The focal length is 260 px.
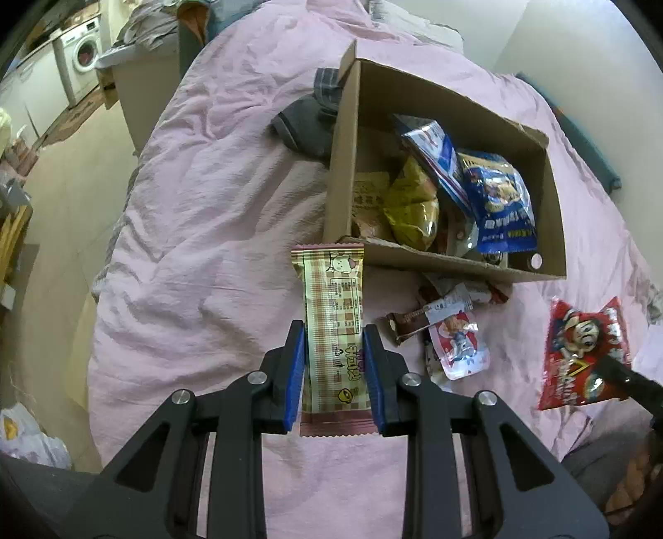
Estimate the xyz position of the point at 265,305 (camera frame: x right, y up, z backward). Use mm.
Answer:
(-55, -32, -202)

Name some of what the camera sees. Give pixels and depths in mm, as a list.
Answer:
- checked bar (335,324): 115 mm
- cardboard box (551,232): 235 mm

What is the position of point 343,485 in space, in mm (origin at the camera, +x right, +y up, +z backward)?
(8, -173, -146)

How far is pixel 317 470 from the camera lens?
14.9 centimetres

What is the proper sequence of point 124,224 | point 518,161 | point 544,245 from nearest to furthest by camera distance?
point 124,224
point 544,245
point 518,161

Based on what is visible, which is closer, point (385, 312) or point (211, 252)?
point (211, 252)

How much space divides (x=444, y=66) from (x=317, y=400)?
41.14 inches

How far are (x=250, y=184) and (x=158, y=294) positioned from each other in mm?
153

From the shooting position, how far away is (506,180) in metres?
0.209

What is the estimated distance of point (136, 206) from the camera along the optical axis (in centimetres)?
22.2

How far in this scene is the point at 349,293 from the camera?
0.396 ft

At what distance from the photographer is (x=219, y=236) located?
0.224 metres

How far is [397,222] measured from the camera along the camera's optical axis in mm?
223

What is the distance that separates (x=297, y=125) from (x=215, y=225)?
168mm

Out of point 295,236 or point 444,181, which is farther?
point 295,236

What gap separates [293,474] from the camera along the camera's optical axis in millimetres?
142

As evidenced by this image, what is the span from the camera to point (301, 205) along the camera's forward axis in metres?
0.265

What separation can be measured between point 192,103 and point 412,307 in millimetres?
381
